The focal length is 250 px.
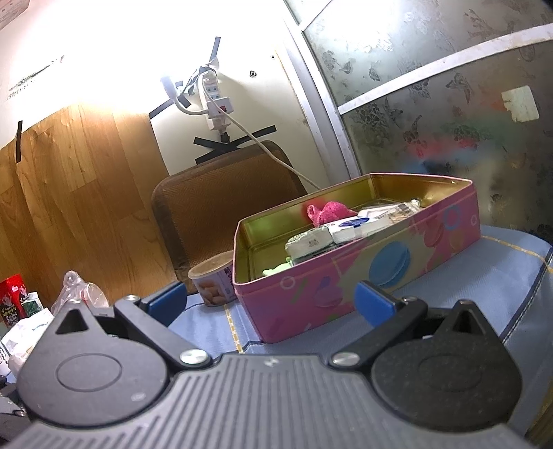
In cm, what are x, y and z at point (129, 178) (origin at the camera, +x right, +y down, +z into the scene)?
(-34.3, -10.5, 56.2)

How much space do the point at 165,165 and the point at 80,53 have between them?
1.555 feet

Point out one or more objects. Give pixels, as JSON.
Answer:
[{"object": "clear lid", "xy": [211, 265]}]

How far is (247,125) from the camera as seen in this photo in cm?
65.8

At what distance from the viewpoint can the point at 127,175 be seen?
559 millimetres

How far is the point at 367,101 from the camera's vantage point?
536 mm

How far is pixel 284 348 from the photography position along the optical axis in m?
0.221

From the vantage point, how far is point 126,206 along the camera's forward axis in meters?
0.566

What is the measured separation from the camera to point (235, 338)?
260 mm

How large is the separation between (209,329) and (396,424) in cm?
29.8

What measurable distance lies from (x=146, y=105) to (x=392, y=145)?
61.2 cm

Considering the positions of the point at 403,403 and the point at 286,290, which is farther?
the point at 286,290

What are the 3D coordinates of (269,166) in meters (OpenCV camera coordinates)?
(0.002, -0.139, 0.646)

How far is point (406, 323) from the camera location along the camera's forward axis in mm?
70

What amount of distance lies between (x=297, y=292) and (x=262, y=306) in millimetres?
34

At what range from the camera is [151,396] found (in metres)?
0.040

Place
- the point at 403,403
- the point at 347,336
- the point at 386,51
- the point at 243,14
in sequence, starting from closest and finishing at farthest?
the point at 403,403, the point at 347,336, the point at 386,51, the point at 243,14

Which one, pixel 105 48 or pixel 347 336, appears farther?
pixel 105 48
